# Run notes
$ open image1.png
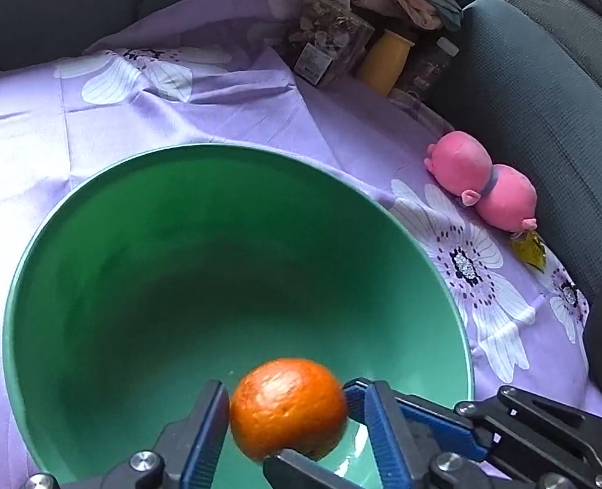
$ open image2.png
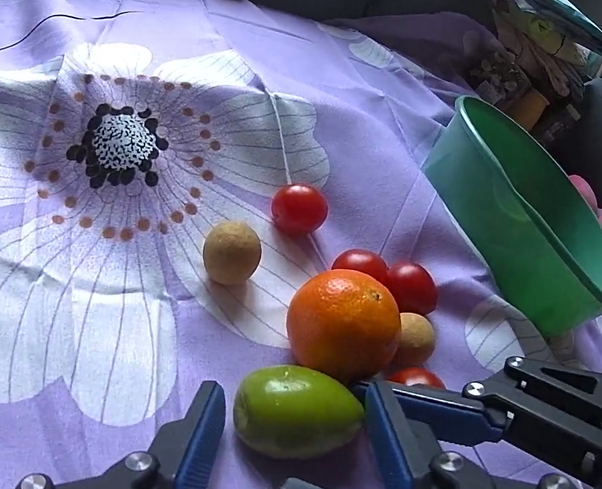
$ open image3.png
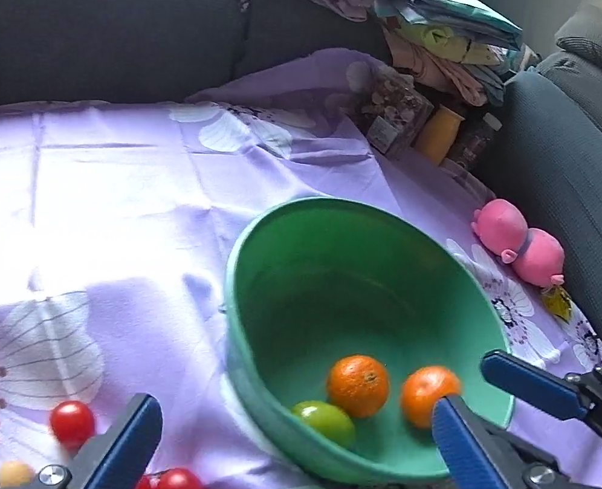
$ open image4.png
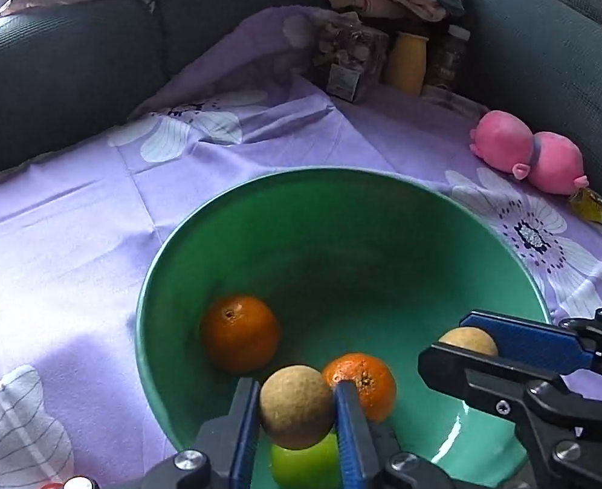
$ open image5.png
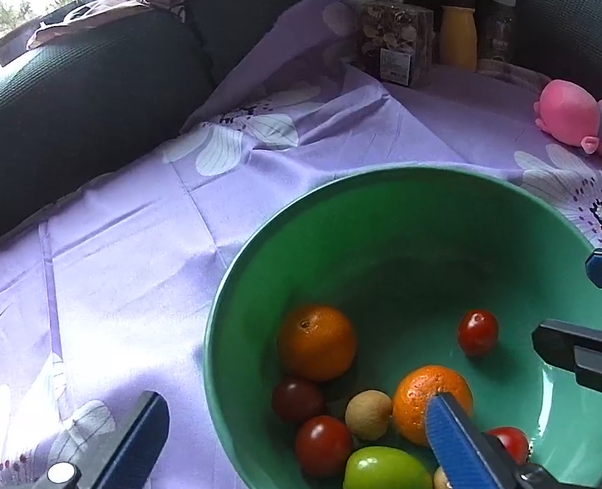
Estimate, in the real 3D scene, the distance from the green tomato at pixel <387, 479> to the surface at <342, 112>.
approximately 0.356 metres
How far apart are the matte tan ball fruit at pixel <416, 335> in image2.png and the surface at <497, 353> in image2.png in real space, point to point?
approximately 0.054 metres
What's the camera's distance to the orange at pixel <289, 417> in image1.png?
approximately 0.095 metres
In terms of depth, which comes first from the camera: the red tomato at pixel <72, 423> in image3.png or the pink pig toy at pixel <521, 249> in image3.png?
the red tomato
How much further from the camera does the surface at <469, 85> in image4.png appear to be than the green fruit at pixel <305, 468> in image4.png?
approximately 0.458 metres
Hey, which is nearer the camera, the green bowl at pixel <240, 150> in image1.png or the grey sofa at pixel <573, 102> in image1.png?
the green bowl
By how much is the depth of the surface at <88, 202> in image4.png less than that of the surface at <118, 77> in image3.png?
0.122 metres
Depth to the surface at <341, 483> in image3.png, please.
approximately 0.188 metres
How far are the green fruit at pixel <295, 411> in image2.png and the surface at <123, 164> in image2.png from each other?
approximately 0.132 metres
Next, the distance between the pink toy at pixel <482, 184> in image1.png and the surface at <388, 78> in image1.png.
approximately 0.274 metres
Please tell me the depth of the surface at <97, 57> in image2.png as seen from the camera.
approximately 0.181 metres
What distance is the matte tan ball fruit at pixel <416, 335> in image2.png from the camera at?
approximately 0.160 metres
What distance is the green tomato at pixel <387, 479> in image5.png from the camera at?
approximately 0.142 metres
